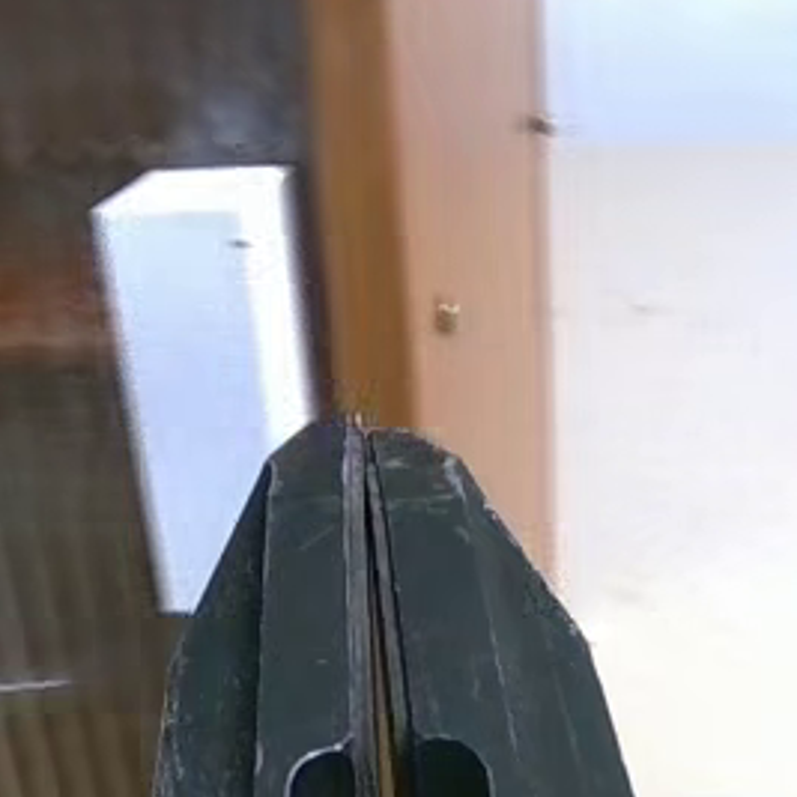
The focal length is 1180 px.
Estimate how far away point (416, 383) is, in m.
0.139
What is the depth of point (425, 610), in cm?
7.7
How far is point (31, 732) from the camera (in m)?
0.203
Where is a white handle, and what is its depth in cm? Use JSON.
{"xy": [210, 371], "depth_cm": 13.8}
